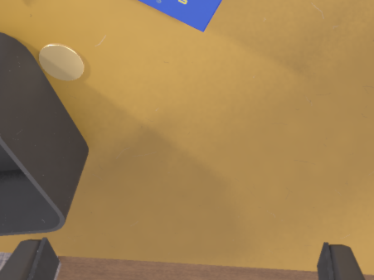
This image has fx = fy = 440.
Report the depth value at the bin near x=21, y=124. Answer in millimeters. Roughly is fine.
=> Estimated at 246 millimetres.
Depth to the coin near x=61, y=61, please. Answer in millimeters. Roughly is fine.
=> 267 millimetres, roughly.
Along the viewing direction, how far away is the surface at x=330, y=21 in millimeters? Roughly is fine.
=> Estimated at 229 millimetres.
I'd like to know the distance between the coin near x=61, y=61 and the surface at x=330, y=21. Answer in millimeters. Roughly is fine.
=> About 155 millimetres.
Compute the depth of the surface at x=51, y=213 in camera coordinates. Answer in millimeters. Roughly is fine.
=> 300 millimetres or so.
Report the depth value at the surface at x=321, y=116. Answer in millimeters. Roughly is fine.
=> Approximately 278 millimetres.
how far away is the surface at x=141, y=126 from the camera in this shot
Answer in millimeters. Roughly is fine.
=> Maybe 302 millimetres.
